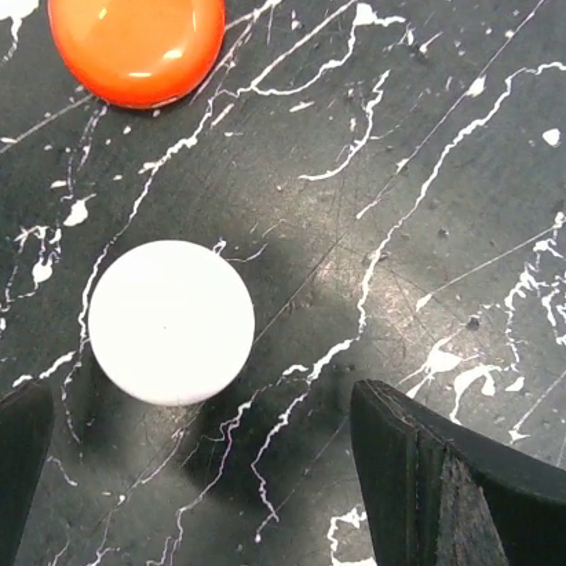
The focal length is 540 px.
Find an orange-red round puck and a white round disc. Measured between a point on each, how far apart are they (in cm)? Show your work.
Orange-red round puck: pixel (141, 48), depth: about 14.5 cm
White round disc: pixel (171, 322), depth: about 15.9 cm
Offset across the image: about 7.4 cm
Depth offset = 15.9 - 14.5 = 1.4 cm
Straight-line distance = sqrt(offset across the image^2 + depth offset^2) = sqrt(7.4^2 + 1.4^2) = 7.5 cm
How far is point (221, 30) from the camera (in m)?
0.15
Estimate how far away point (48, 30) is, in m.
0.17
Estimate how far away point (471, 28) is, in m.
0.16
